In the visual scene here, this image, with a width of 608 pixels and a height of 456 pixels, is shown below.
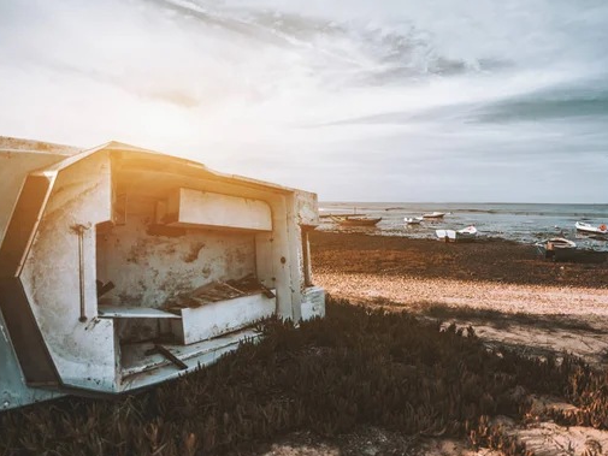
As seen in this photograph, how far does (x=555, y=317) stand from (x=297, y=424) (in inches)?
313

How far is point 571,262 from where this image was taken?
61.4ft

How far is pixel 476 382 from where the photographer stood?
4.01 m

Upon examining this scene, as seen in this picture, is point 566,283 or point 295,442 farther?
point 566,283

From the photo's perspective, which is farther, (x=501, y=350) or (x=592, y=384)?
(x=501, y=350)

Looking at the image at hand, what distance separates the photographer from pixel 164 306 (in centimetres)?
506

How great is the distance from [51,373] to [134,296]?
195cm

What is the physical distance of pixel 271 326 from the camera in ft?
17.0

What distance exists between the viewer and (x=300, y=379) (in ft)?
12.8

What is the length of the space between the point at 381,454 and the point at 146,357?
2.57 m

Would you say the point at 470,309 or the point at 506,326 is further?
the point at 470,309

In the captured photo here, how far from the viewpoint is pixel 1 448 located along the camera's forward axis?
2.81 meters

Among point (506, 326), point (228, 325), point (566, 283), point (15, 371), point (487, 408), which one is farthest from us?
point (566, 283)

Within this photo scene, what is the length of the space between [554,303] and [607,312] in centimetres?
131

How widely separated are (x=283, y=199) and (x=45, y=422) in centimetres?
390

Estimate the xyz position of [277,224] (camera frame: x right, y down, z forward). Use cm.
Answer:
(-42, -5, 593)

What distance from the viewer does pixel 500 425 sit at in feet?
10.1

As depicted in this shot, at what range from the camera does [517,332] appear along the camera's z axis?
22.8ft

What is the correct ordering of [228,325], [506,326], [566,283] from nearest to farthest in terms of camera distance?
[228,325]
[506,326]
[566,283]

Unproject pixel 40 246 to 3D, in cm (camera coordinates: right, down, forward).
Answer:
(-203, 14, 295)

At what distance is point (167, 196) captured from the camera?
4.85 meters

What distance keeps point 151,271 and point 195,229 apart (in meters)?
0.85

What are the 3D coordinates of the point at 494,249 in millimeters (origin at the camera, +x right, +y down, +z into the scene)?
(12682, 1460, 24238)
